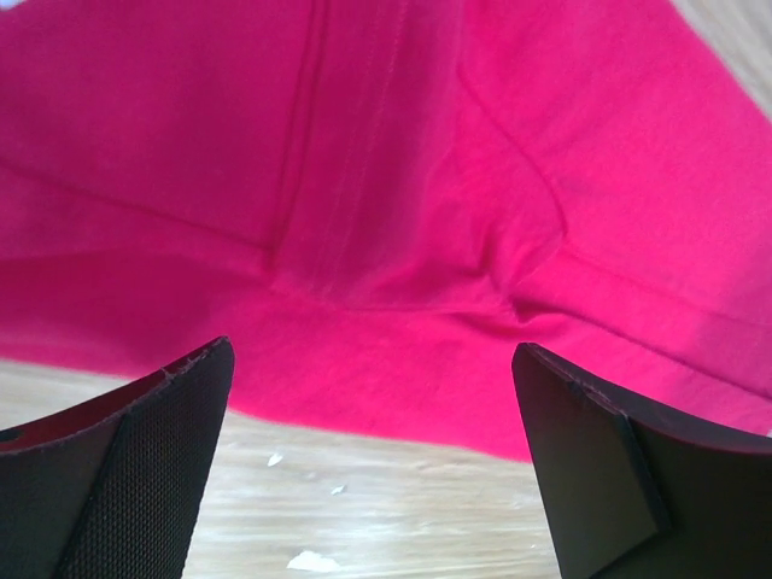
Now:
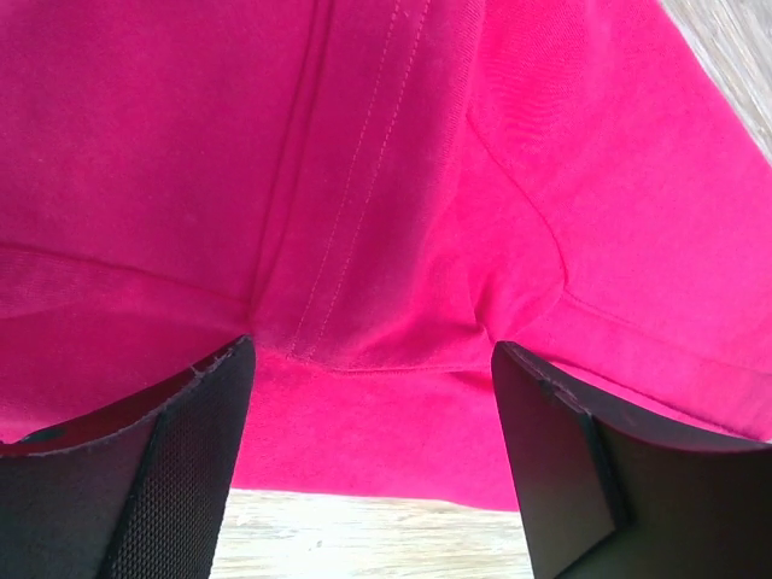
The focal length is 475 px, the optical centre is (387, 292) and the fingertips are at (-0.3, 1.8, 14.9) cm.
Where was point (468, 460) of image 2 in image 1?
[482, 406]
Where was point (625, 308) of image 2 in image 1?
[628, 260]
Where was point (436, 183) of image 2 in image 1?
[432, 133]
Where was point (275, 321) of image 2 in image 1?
[294, 264]
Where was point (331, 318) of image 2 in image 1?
[342, 261]
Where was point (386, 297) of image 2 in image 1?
[392, 242]
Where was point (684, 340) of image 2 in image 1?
[692, 295]
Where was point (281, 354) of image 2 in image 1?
[301, 294]
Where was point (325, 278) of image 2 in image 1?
[335, 225]
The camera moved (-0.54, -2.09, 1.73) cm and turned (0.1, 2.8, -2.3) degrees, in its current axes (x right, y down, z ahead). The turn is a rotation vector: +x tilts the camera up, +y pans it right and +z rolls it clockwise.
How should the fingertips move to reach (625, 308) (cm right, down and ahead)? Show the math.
Match in image 1: (628, 260)
Lens distortion: small
With the camera's turn undone = (628, 260) rotated by (-0.1, -2.8, 2.3) degrees = (601, 271)
Disparity in y = 271 - 308 = -37 px
Pixels from centre = 271 - 292 = -21 px
Depth = (focal length * move down - pixels from centre * move ahead) / disparity = (475 * (-2.09) - (-21) * 1.73) / (-37) = (-992.75 - (-36.33)) / (-37) = -956.42 / (-37) = 25.8 cm
Right of the camera = (x - centre x) * depth / focal length = (625 - 387) * 25.8 / 475 = 12.9 cm
Down from the camera = (y - centre y) * depth / focal length = (308 - 292) * 25.8 / 475 = 0.9 cm
From the fingertips = (right, down, depth) - fingertips = (12.9, 0.9, 25.8) - (-0.3, 1.8, 14.9) = (13.2, -0.9, 10.9) cm
Between the fingers? no
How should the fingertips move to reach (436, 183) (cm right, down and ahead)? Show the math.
Match in image 1: (432, 133)
Lens distortion: small
With the camera's turn undone = (432, 133) rotated by (-0.1, -2.8, 2.3) degrees = (415, 136)
Disparity in y = 136 - 183 = -47 px
Pixels from centre = 136 - 292 = -156 px
Depth = (focal length * move down - pixels from centre * move ahead) / disparity = (475 * (-2.09) - (-156) * 1.73) / (-47) = (-992.75 - (-269.88)) / (-47) = -722.87 / (-47) = 15.4 cm
Right of the camera = (x - centre x) * depth / focal length = (436 - 387) * 15.4 / 475 = 1.6 cm
Down from the camera = (y - centre y) * depth / focal length = (183 - 292) * 15.4 / 475 = -3.5 cm
From the fingertips = (right, down, depth) - fingertips = (1.6, -3.5, 15.4) - (-0.3, 1.8, 14.9) = (1.9, -5.3, 0.5) cm
Between the fingers? no
